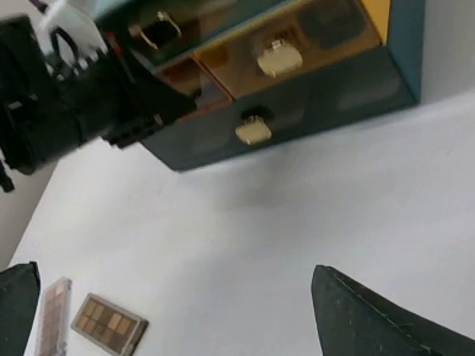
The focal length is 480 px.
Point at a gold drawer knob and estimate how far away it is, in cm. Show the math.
Position in the image: (282, 58)
Endpoints: (266, 74), (293, 46)
Apparent size = √((293 - 266)² + (74 - 46)²) = 39 px
Physical size ≈ 3.5 cm
Depth = focal length · physical size / apparent size = 480 · 3.5 / 39 = 43.1 cm
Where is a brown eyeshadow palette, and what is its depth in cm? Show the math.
Position in the image: (115, 329)
Endpoints: (99, 346), (118, 307)
Apparent size = √((118 - 99)² + (346 - 307)²) = 43 px
Physical size ≈ 5.0 cm
Depth = focal length · physical size / apparent size = 480 · 5.0 / 43 = 55.8 cm
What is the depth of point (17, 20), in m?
0.35
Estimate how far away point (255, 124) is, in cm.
51.8
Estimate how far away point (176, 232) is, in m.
0.60
